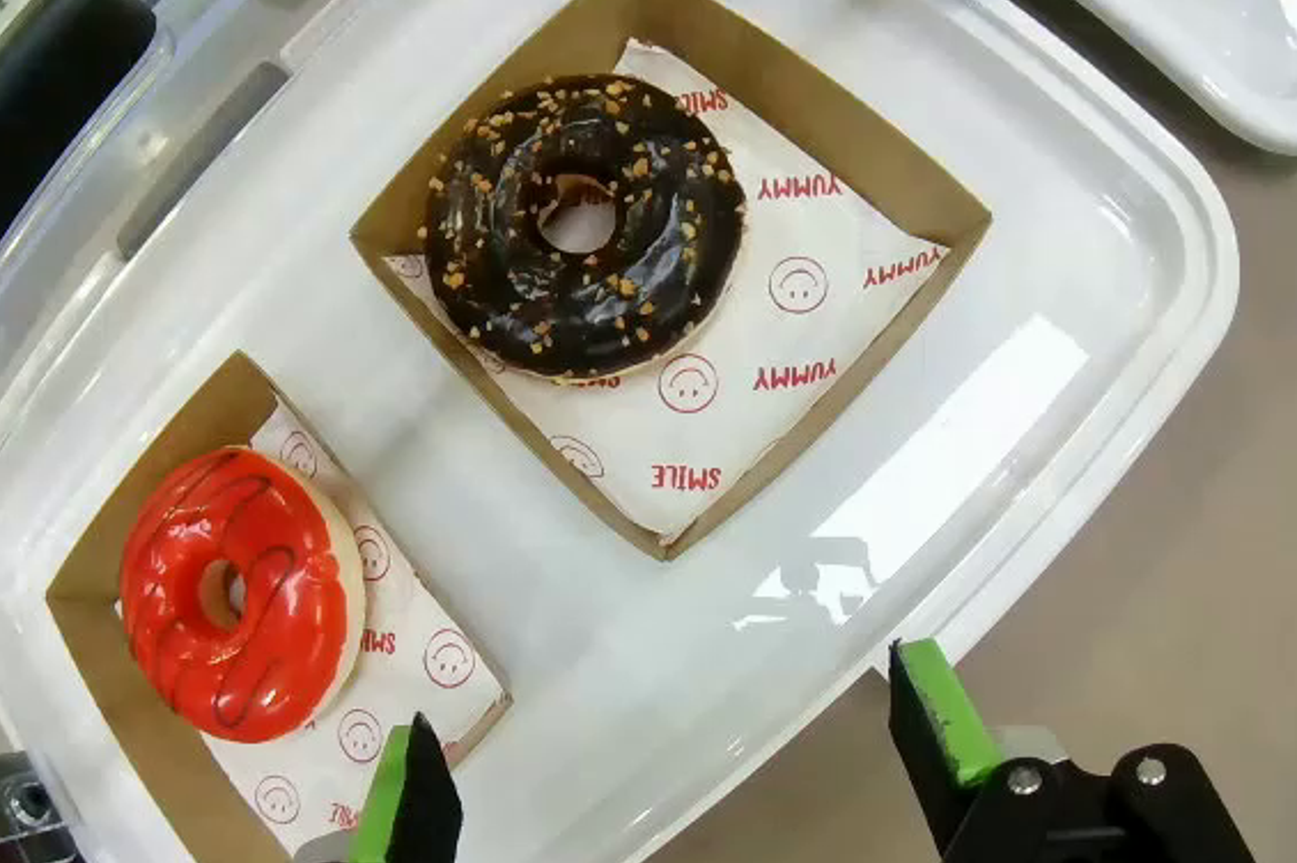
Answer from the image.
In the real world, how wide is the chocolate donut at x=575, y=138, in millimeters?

91

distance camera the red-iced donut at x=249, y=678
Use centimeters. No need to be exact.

23

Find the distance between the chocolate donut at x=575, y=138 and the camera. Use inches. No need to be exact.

9

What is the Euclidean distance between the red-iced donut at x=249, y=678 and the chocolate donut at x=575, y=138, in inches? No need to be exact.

7

